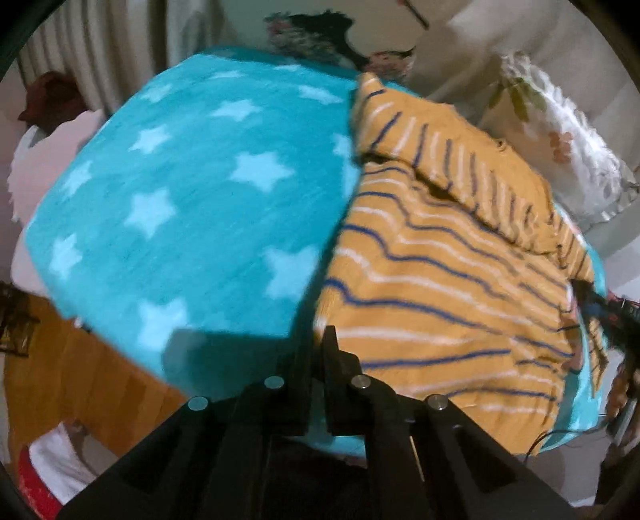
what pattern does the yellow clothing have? navy and white stripes
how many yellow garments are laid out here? one
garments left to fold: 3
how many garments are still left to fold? 3 garments
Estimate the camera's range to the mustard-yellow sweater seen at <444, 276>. That's 19.5cm.
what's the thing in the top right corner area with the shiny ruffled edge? a floral cushion
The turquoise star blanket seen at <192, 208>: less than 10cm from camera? No.
